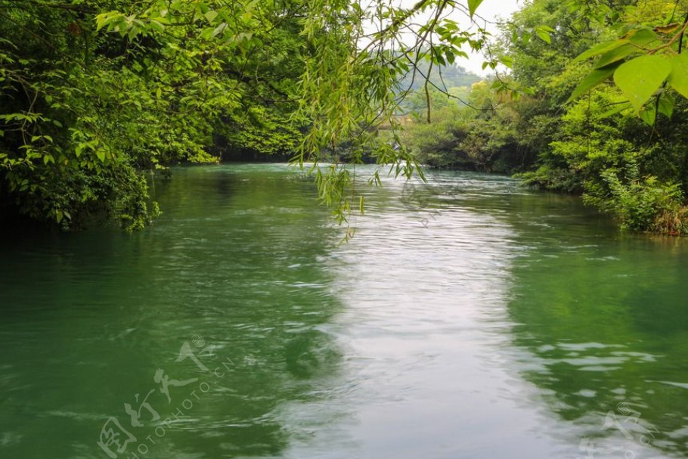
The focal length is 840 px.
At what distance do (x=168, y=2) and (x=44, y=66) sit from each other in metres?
2.91

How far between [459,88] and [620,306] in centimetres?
218

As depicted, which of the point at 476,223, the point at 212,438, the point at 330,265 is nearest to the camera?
the point at 212,438

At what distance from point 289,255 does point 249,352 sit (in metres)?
3.85

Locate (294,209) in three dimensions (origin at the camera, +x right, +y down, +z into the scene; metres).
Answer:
(-0.77, -0.31, 12.99)

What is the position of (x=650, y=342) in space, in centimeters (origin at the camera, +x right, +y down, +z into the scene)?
(204, 75, 563)

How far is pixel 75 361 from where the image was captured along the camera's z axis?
4975mm

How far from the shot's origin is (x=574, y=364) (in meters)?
5.14

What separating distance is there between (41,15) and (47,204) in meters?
2.41

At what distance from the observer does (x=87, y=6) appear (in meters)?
5.22

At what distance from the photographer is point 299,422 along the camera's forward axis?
404cm

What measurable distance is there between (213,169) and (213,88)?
11416mm

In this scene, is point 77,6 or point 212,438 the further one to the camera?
point 77,6

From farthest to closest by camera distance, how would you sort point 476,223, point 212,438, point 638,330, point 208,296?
1. point 476,223
2. point 208,296
3. point 638,330
4. point 212,438

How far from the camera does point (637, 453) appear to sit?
12.2ft

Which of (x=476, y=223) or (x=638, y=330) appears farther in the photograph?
(x=476, y=223)

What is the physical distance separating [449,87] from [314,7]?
4.16 m

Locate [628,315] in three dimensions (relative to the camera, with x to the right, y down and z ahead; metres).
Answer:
(2.15, 0.65, 6.39)

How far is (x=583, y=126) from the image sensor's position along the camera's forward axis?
7.92 meters

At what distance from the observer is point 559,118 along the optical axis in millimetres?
7134

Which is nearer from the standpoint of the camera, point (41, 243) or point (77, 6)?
point (77, 6)

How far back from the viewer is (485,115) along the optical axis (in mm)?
7437

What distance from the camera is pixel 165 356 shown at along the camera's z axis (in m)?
5.26
